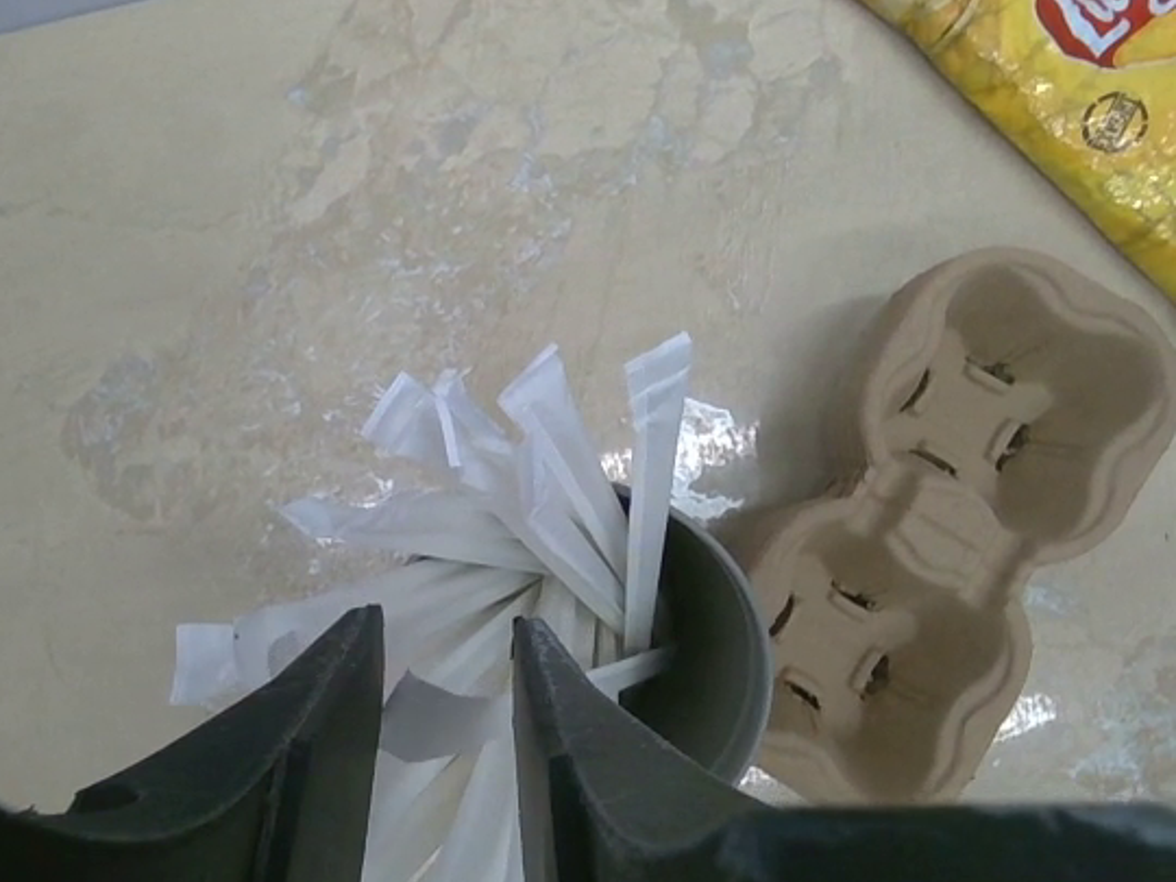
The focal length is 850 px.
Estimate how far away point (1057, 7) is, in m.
0.353
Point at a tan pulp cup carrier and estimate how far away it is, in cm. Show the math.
Pixel: (1009, 423)
Edge pixels: (782, 781), (1080, 276)
Size in the image = √((1080 − 782)² + (781 − 276)²) = 586 px
Actual size ≈ 21.2 cm
Depth = focal length × actual size ÷ size in the image = 850 × 21.2 ÷ 586 = 30.8 cm
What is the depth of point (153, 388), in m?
0.388
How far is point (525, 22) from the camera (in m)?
0.384
